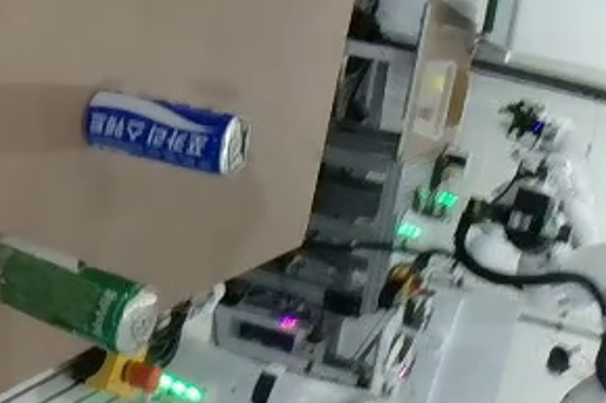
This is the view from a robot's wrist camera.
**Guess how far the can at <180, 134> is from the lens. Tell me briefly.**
The can at <180, 134> sits about 57 cm away.

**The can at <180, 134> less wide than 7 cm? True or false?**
True

